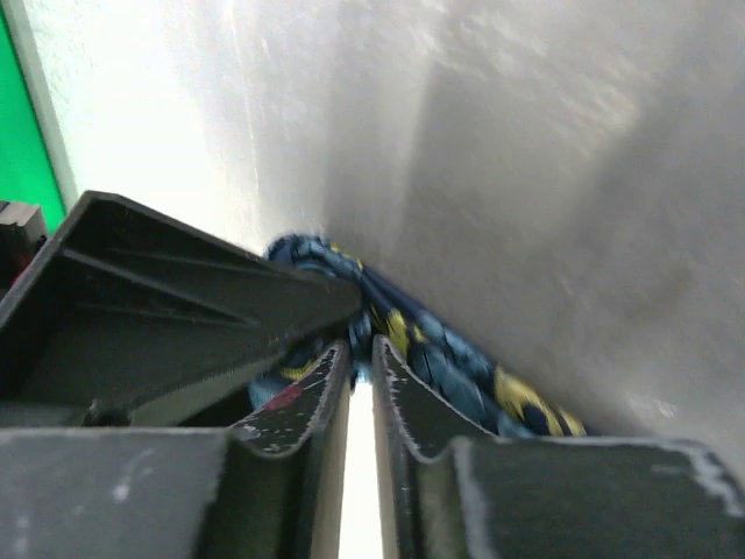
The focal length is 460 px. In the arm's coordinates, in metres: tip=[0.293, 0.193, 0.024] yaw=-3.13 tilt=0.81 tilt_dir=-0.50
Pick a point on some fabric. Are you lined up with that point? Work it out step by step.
Fabric: pixel (469, 379)
Where the gripper would land if lowered vertically: (364, 343)
Error right in the picture: about 0.039 m
Error up in the picture: about 0.007 m (as if seen from straight overhead; perspective puts the point's pixel below the landing spot)
Picture right, in the arm's axes = (cos(yaw), sin(yaw)) = (cos(-3.13), sin(-3.13)) = (-1.000, -0.012)
Picture up, in the arm's axes = (-sin(yaw), cos(yaw)) = (0.012, -1.000)
Move = error right * picture right + error up * picture up = 0.039 * (-1.000, -0.012) + 0.007 * (0.012, -1.000) = (-0.039, -0.007) m
New position = tip + move = (0.293, 0.193) + (-0.039, -0.007) = (0.254, 0.186) m
Length of the move = sqrt((-0.039)^2 + (-0.007)^2) = 0.040 m
Lined up (within 0.02 m)? 0.040 >= 0.02, so no
